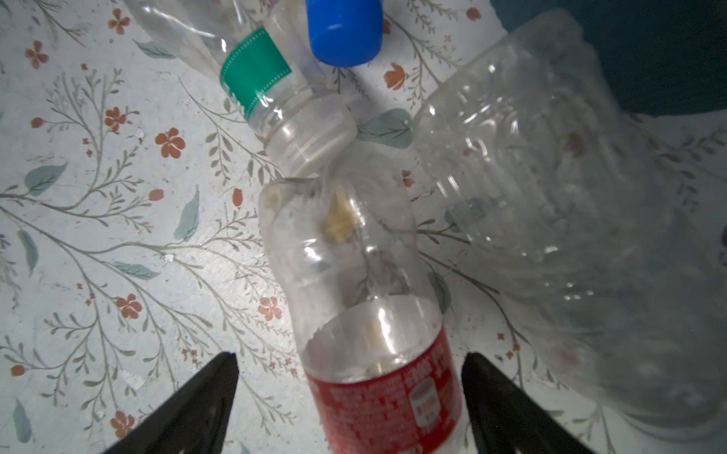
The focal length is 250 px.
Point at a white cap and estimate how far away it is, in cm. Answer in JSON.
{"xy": [319, 131], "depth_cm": 10.2}
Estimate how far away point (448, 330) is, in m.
0.140
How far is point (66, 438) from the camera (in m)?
0.166
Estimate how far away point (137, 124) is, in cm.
14.6
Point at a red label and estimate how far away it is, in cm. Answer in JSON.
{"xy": [392, 413], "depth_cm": 8.2}
